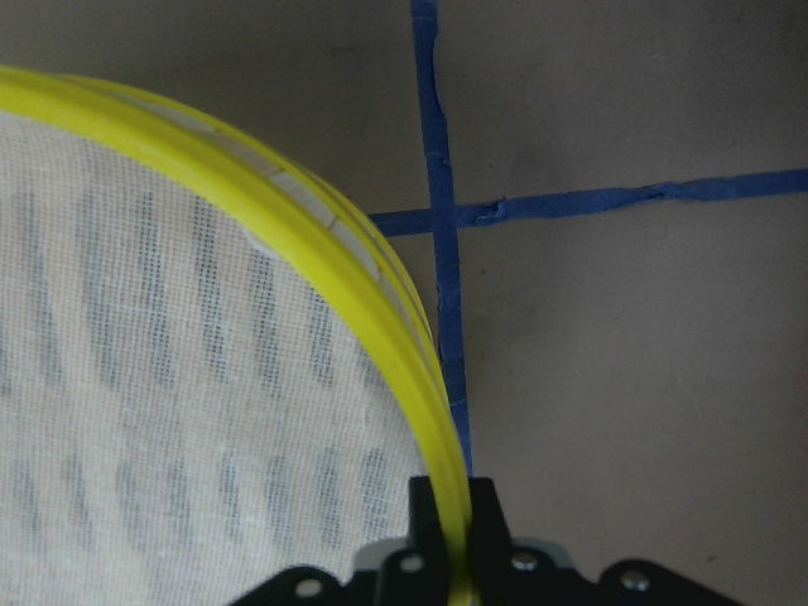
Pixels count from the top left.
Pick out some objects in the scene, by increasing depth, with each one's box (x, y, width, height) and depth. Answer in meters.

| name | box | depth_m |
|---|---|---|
| blue tape | [371, 210, 61, 27] | 0.243 |
| blue tape | [410, 0, 62, 473] | 0.245 |
| blue tape | [456, 169, 352, 58] | 0.247 |

